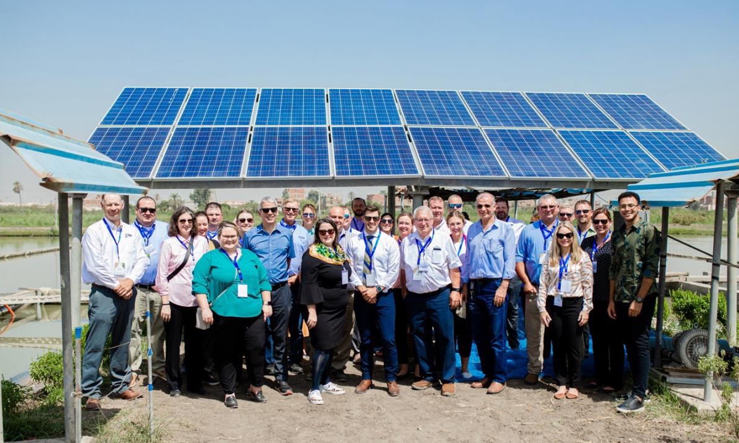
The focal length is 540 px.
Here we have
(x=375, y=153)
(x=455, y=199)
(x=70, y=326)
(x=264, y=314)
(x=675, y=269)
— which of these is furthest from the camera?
(x=675, y=269)

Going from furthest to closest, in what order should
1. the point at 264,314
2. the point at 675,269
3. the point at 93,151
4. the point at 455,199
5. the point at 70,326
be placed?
the point at 675,269
the point at 455,199
the point at 264,314
the point at 93,151
the point at 70,326

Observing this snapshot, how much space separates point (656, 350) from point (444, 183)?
3621 mm

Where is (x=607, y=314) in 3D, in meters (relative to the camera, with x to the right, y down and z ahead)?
(2.54, 0.99, 5.76)

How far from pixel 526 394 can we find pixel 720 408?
1.82 m

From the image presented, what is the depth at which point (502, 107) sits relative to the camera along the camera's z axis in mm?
11220

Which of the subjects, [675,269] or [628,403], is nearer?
[628,403]

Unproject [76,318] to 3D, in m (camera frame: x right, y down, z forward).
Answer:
(-2.21, 0.73, 4.12)

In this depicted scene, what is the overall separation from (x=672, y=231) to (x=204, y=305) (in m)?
40.0

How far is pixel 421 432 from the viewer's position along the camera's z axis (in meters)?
4.96

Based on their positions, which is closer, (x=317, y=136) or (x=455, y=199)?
(x=455, y=199)

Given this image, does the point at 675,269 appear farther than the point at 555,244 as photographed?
Yes

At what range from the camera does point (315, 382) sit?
5798 millimetres

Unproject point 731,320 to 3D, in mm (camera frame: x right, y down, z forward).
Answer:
(4633, 1268, 6886)

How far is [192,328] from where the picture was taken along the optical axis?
5930 mm

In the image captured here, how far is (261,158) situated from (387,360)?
13.0 feet

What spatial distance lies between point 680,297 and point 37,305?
15037mm

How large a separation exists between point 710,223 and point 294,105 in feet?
158

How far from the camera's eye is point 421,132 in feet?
31.5

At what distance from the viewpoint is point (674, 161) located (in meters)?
9.24

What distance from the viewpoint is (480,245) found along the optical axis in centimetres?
598

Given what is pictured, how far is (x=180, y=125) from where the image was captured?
9.80 metres

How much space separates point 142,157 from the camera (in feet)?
27.6
